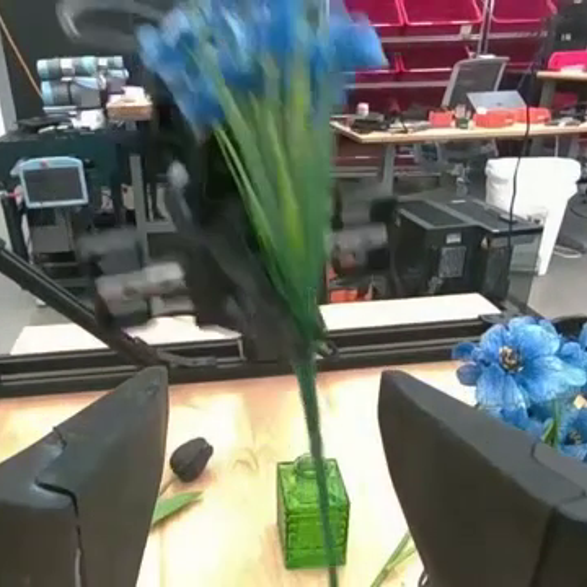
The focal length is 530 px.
Question: In the camera image, which side of the leaf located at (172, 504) is the hand on: right or left?
1: left 2: right
Answer: 2

Question: Moving the gripper 70 cm ahead, are its fingertips carried past the leaf?
1: Yes 2: No
Answer: 1

Question: State whether the dark bud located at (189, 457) appears to the right or left of the fingertips in the image.
1: right 2: left
Answer: 2

Question: Would the fingertips overshoot the dark bud if the gripper advanced 14 cm?
1: No 2: Yes
Answer: 1

